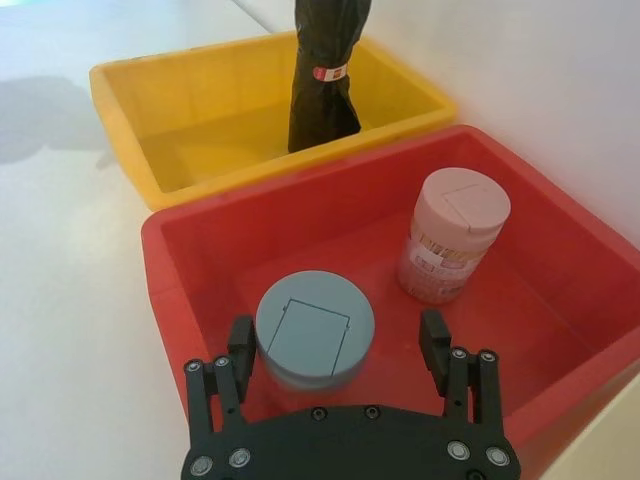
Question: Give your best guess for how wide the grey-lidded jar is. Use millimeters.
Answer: 50 mm

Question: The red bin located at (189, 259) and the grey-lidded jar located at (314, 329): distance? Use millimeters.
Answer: 106 mm

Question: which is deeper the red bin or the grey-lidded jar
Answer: The red bin

